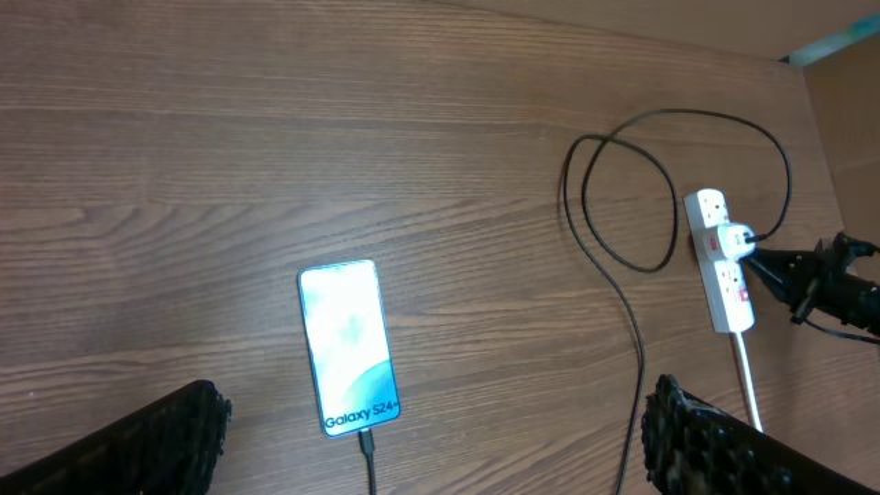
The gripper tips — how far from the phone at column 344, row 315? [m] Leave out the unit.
0.350
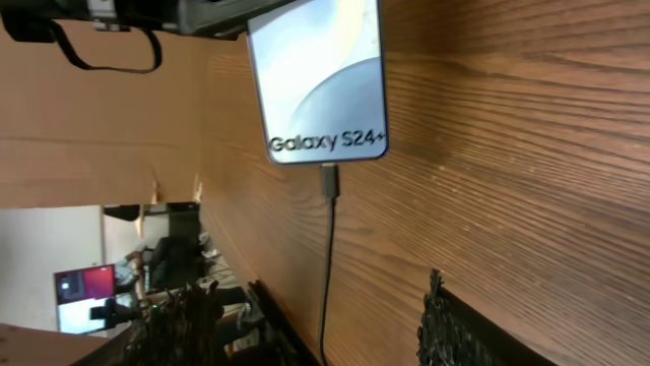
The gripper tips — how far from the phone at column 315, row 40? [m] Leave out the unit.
0.137
